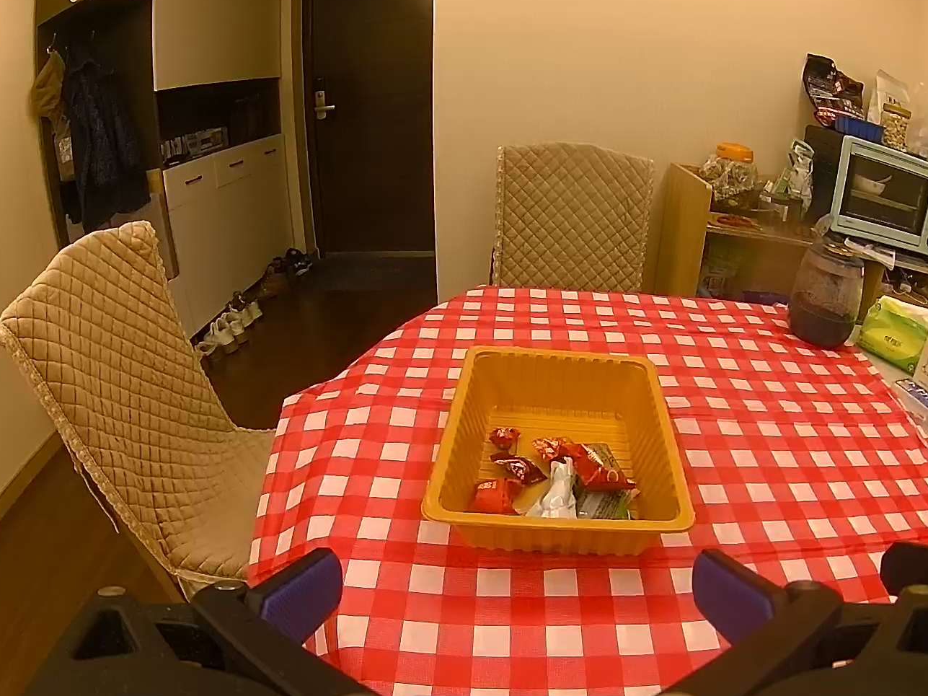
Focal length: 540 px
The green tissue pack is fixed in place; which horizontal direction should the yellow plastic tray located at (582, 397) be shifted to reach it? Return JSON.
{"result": "right"}
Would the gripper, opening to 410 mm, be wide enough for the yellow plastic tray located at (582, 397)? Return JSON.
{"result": true}
